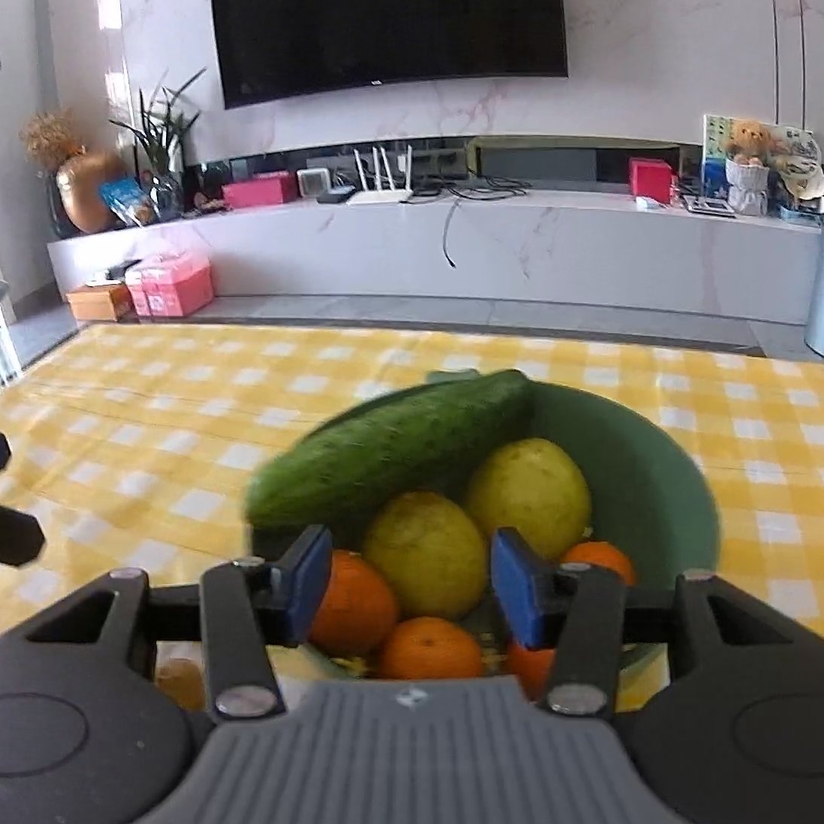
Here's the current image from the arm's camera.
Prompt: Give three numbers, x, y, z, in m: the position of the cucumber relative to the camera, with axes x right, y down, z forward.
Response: (-0.014, 0.020, 0.232)

